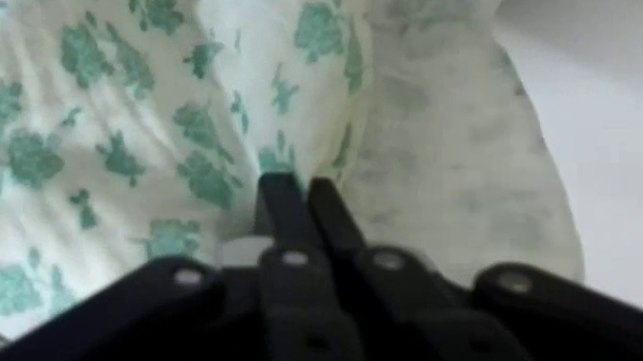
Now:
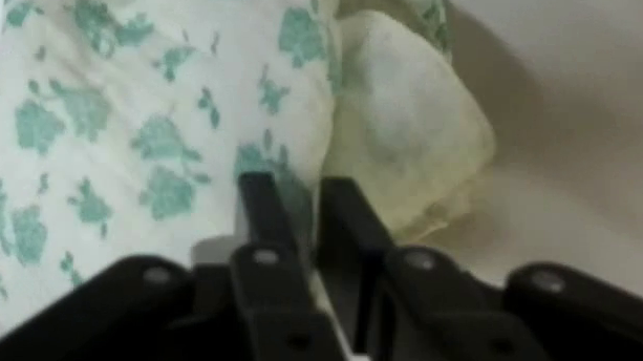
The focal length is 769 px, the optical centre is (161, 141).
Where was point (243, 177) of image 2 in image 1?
moved
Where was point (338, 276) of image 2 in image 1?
on the gripper
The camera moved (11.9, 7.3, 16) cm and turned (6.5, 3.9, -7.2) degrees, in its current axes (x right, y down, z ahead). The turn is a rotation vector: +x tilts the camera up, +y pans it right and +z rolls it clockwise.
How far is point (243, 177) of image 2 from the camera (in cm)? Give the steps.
In image 1: it moved, so can't triangulate
Estimated depth ≈ 16.5 cm
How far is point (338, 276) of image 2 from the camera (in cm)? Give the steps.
In image 1: it moves with the camera, so can't triangulate
Estimated depth ≈ 15.1 cm
